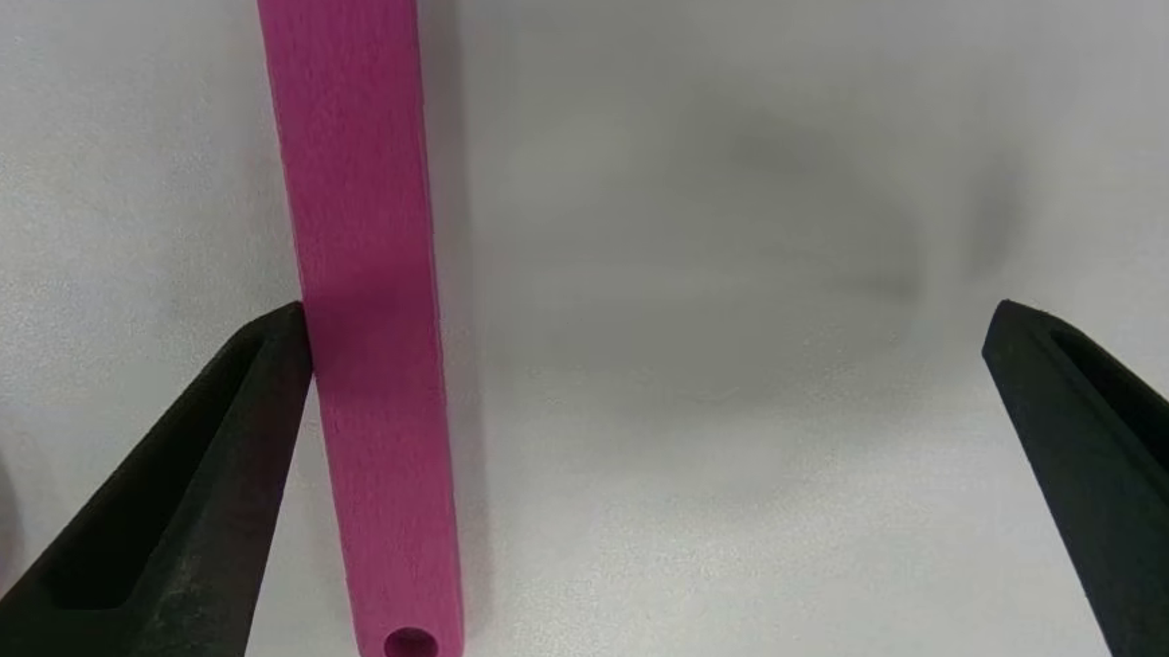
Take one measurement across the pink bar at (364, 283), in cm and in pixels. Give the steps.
Actual span: about 1.9 cm
Endpoints: (301, 290), (435, 277)
Apparent span = sqrt((435 - 301)^2 + (290 - 277)^2) = 135 px
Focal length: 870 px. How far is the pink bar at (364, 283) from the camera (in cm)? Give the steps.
Distance from the camera = focal length * actual span / apparent span = 870 * 1.9 / 135 = 12.2 cm
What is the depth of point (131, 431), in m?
0.134
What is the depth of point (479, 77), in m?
0.116
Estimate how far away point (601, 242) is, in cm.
12.6
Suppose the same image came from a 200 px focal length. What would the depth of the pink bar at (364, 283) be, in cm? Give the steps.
Distance from the camera = focal length * actual span / apparent span = 200 * 1.9 / 135 = 2.8 cm
